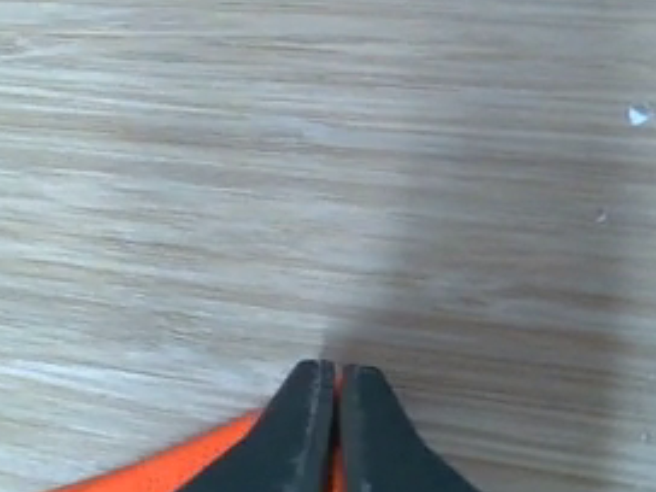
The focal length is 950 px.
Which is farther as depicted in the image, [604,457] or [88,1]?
[88,1]

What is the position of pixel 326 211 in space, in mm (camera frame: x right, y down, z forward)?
(0, -6, 153)

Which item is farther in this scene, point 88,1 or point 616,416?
point 88,1

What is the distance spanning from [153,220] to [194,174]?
0.035 ft

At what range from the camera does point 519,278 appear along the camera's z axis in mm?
145

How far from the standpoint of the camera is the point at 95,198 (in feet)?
0.542

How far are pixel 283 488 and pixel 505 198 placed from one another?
0.068 meters

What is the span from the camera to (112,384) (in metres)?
0.165

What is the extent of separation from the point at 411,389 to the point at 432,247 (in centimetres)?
2.3

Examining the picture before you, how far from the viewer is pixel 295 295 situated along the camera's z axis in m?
0.155

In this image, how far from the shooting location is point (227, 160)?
0.158 metres

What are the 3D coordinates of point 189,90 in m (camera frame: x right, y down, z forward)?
(-0.023, -0.026, 0.160)

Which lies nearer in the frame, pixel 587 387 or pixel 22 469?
pixel 587 387

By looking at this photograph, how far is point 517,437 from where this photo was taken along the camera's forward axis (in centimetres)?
14.5

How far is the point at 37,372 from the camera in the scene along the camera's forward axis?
169mm

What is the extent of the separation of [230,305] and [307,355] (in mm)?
16

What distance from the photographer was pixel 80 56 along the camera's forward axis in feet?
0.542

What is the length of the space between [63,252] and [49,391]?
0.083ft

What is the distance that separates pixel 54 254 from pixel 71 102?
0.027 metres

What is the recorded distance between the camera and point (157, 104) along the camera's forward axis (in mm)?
161

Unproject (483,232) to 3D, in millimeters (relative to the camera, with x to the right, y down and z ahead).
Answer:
(24, -2, 146)
